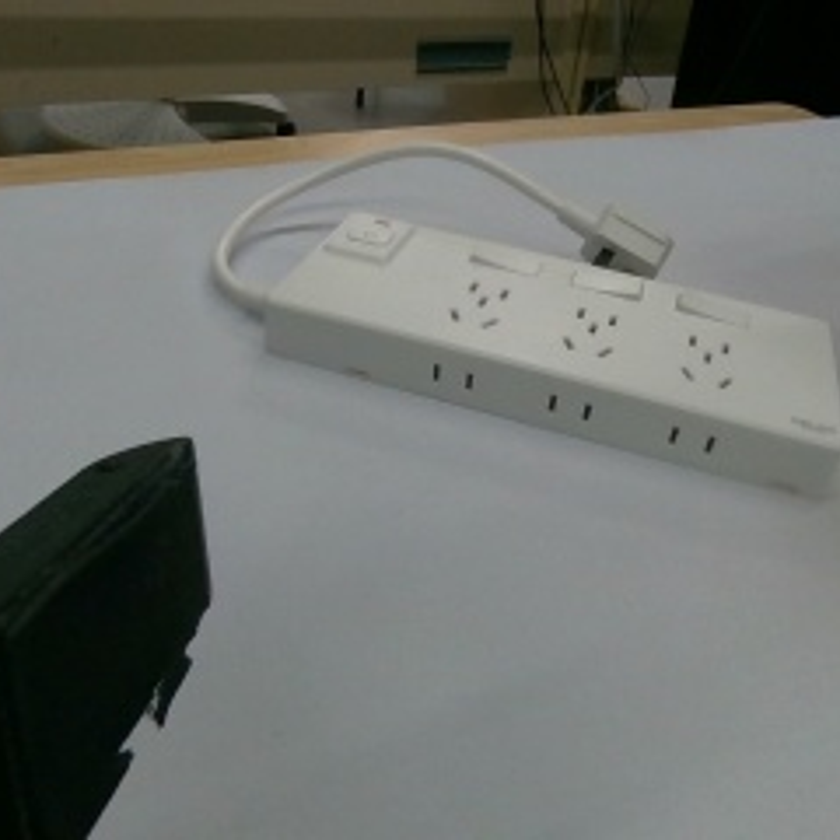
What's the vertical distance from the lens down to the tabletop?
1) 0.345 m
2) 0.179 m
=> 2
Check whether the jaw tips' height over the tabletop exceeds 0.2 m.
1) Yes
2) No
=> 2
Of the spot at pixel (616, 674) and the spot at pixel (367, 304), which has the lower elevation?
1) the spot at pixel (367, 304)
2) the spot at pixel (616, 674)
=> 2
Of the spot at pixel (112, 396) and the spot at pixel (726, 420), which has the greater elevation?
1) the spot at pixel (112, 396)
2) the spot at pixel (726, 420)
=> 2
